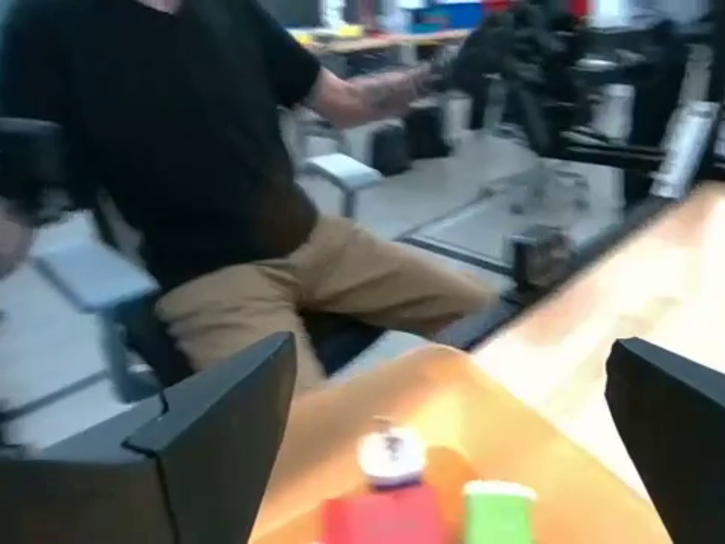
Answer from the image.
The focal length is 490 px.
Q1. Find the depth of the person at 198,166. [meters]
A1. 0.636 meters

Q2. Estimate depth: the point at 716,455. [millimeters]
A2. 68 millimeters

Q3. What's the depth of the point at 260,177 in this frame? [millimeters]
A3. 685 millimeters

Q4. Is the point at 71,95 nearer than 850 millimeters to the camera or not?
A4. yes

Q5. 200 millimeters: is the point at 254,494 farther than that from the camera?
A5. no

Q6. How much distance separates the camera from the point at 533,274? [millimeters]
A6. 428 millimeters

